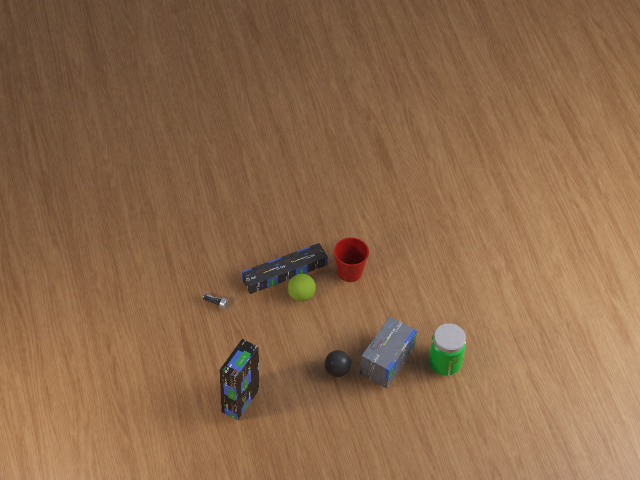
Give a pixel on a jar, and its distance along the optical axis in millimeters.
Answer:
[447,349], 3142 millimeters

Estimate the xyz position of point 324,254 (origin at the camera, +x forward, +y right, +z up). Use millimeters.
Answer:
(3363, 10, -32)

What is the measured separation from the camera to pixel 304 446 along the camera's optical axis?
10.211 ft

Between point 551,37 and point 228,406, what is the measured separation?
135.0cm

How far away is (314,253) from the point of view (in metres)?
3.364

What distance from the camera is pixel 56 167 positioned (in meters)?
3.533

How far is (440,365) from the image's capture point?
319.0 cm

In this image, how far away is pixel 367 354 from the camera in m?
3.162

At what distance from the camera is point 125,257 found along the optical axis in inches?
133.25

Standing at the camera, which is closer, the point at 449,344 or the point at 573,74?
the point at 449,344

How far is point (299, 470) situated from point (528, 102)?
114.9 centimetres

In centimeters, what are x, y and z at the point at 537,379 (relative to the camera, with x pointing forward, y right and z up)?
(322.4, 46.1, -29.6)

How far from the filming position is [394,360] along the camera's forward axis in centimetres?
315.5

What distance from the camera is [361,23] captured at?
3839 millimetres

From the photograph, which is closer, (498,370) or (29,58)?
(498,370)

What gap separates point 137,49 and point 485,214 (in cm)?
96.9

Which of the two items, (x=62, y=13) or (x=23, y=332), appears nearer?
(x=23, y=332)

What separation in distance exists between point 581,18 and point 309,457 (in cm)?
144.4

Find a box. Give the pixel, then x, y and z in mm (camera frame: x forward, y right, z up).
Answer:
(388,352), at (3166, 143, -234)
